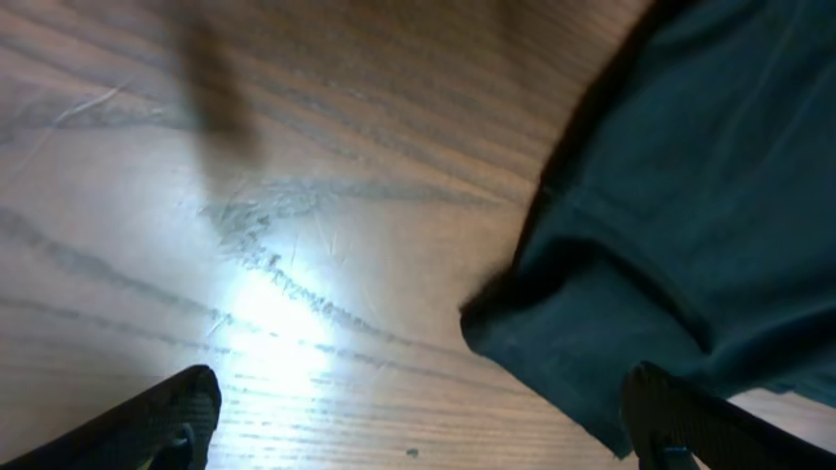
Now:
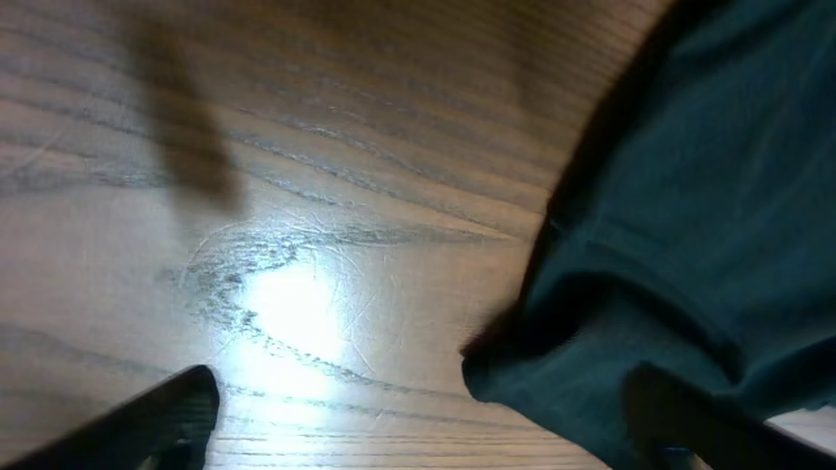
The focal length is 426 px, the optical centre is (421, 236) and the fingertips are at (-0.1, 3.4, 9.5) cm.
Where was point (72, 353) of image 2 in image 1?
[120, 280]
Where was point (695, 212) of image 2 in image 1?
[670, 190]
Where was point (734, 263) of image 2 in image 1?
[705, 242]
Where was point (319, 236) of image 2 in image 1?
[342, 188]
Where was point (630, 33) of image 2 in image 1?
[615, 27]
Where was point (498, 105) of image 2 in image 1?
[500, 81]
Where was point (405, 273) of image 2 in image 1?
[414, 229]
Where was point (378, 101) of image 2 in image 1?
[400, 69]
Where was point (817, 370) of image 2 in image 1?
[783, 352]
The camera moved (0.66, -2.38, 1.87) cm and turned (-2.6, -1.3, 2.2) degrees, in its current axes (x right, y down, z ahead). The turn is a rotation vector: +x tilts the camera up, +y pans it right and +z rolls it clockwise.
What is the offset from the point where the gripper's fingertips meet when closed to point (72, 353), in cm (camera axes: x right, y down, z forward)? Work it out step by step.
In image 1: (120, 280)
Lens distortion: small
With the camera's turn undone = (120, 280) rotated by (2.6, 1.3, -2.2) degrees = (137, 271)
Shift in y = 271 - 353 = -82 px
Pixels from centre = 271 - 236 = 35 px
Depth = (focal length × move down - pixels from centre × move ahead) / shift = (426 × (-2.38) - 35 × 1.87) / (-82) = (-1013.88 - 65.45) / (-82) = -1079.33 / (-82) = 13.2 cm
Right of the camera ≈ -11.0 cm
Down from the camera ≈ 3.7 cm
From the fingertips = (right, down, depth) - fingertips = (-11.0, 3.7, 13.2) - (-0.1, 3.4, 9.5) = (-10.9, 0.3, 3.7) cm
Would closing now pinch that exact spot? no
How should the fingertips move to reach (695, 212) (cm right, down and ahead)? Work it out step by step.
In image 1: (670, 190)
Lens distortion: small
With the camera's turn undone = (670, 190) rotated by (2.6, 1.3, -2.2) degrees = (682, 160)
Shift in y = 160 - 212 = -52 px
Pixels from centre = 160 - 236 = -76 px
Depth = (focal length × move down - pixels from centre × move ahead) / shift = (426 × (-2.38) - (-76) × 1.87) / (-52) = (-1013.88 - (-142.12)) / (-52) = -871.76 / (-52) = 16.8 cm
Right of the camera ≈ 11.0 cm
Down from the camera ≈ -0.9 cm
From the fingertips = (right, down, depth) - fingertips = (11.0, -0.9, 16.8) - (-0.1, 3.4, 9.5) = (11.1, -4.3, 7.3) cm
Would closing now pinch that exact spot? no
